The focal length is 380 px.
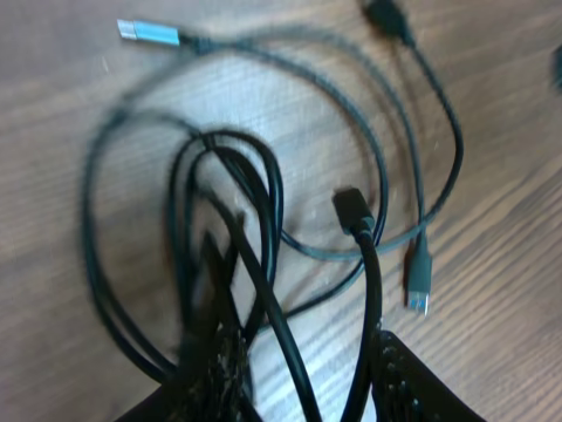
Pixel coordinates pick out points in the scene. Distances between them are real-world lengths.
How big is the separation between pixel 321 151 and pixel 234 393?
6.32 inches

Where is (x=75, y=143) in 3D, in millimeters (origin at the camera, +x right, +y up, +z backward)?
(-102, 34, -198)

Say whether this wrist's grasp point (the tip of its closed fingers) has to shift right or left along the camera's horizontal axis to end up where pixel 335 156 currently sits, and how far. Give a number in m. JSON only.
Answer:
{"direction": "right", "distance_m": 0.026}

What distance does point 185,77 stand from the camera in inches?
8.13

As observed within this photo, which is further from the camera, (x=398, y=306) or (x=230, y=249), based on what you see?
(x=398, y=306)

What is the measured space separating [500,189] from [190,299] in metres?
0.213

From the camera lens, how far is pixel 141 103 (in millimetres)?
203

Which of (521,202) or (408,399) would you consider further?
(521,202)

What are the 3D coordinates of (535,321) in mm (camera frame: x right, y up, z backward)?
(185, -81, -261)

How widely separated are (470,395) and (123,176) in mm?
262

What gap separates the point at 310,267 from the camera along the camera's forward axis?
0.739ft

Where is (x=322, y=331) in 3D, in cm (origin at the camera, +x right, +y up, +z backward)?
(2.5, -7.3, -22.9)

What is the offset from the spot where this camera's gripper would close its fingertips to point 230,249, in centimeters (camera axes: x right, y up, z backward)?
(-3.4, 1.3, -11.5)

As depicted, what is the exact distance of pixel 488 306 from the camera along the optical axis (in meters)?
0.252

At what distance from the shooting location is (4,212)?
0.635 feet

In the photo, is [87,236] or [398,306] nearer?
[87,236]

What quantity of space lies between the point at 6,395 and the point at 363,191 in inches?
8.44

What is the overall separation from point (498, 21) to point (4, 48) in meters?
0.286

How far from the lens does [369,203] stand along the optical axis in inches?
9.09

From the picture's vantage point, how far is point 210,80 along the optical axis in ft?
0.686

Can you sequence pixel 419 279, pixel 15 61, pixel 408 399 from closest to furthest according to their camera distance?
pixel 408 399, pixel 15 61, pixel 419 279

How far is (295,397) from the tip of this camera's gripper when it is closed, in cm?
15.3

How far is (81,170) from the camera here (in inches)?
7.84

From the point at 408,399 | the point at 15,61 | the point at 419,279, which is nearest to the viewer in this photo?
the point at 408,399

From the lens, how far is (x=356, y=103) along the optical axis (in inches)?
8.89

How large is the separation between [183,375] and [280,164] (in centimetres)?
16.1

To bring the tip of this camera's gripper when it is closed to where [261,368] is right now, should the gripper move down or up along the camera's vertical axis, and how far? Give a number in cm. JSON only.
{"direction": "down", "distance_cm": 5.8}
